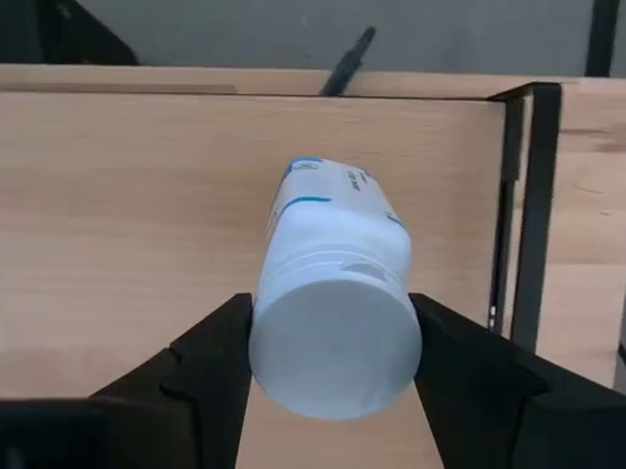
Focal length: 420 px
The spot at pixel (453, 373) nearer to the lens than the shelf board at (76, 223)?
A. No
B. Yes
B.
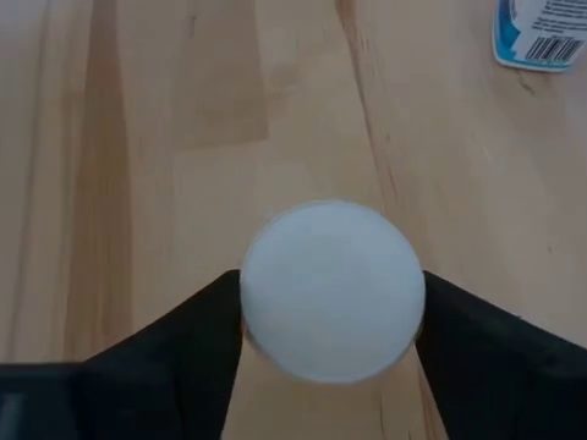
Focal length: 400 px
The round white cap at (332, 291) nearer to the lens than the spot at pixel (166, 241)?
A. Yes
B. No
A.
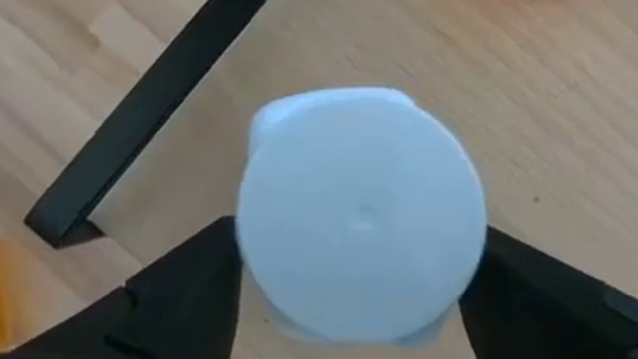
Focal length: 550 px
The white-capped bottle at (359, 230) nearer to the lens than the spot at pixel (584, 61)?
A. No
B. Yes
B.
